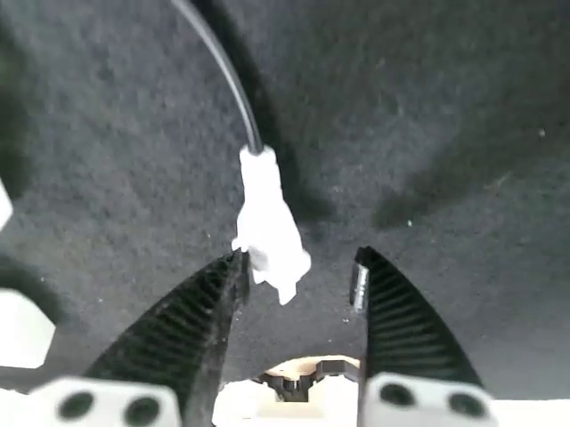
Can you see whether pixel (x=447, y=91) or pixel (x=508, y=248) is farther from the camera?
Answer:
I think pixel (x=508, y=248).
Which is further into the scene, pixel (x=249, y=307) or pixel (x=203, y=293)?
Answer:
That's pixel (x=249, y=307).
Estimate the distance that separates pixel (x=508, y=248) and pixel (x=249, y=307).
Answer:
approx 9.9 cm
Could you work out the distance between pixel (x=199, y=135) and pixel (x=447, y=91)?
Answer:
Around 5.9 cm.
I need to know which is nearer the camera, pixel (x=241, y=337) or pixel (x=199, y=135).
Answer:
Pixel (x=199, y=135) is closest.
How far back from the lens is pixel (x=192, y=45)?
Answer:
Its depth is about 8.3 cm.
